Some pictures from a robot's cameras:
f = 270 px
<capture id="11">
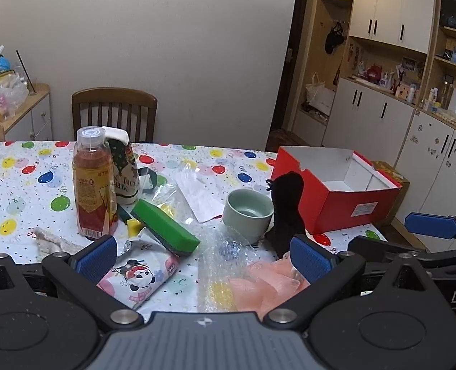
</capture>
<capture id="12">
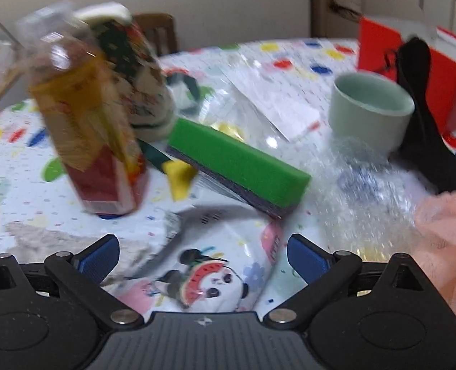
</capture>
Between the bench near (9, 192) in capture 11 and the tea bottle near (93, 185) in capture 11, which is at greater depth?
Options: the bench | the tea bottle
the bench
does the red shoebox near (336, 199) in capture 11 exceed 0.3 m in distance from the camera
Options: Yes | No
Yes
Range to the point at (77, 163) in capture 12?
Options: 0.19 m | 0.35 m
0.19 m
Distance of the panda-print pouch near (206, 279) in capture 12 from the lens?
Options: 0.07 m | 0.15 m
0.15 m
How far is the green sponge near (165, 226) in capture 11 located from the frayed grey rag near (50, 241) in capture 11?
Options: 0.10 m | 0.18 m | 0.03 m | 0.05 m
0.18 m
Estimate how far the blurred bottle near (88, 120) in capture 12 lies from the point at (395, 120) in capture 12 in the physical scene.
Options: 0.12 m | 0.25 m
0.25 m
